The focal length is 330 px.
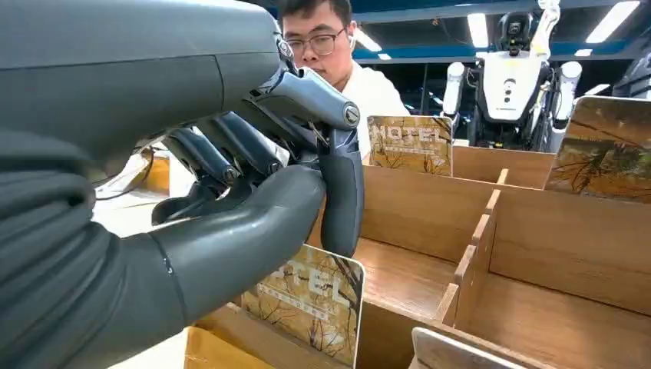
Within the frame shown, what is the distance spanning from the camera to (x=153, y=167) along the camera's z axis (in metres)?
0.610

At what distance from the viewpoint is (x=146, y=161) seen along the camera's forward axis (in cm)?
60.7

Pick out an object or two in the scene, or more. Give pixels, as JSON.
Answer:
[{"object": "upright hotel-printed key card", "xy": [310, 302]}]

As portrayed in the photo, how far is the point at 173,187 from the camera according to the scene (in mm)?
559
